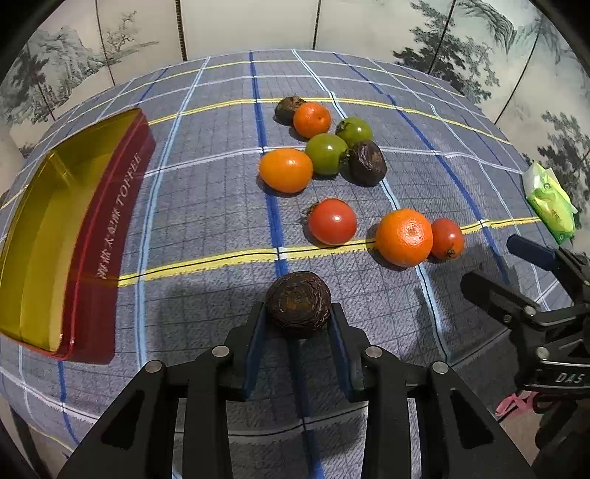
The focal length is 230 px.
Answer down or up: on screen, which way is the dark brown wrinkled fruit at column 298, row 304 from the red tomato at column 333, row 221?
down

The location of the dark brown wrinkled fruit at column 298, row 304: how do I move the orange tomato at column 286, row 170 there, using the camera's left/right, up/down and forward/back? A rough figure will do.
right by 8mm; down by 81mm; back by 43mm

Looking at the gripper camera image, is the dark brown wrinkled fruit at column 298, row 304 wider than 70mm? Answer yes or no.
no

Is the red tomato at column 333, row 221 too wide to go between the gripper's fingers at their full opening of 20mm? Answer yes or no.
yes

